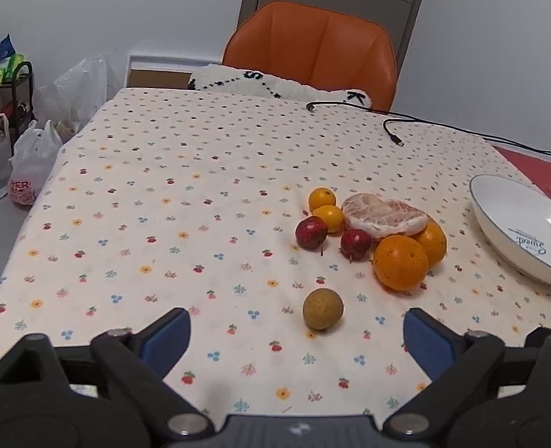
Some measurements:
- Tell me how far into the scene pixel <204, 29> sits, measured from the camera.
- 158.4cm
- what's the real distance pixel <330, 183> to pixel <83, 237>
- 25.8cm
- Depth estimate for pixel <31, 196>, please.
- 130.5cm
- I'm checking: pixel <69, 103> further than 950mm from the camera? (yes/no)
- yes
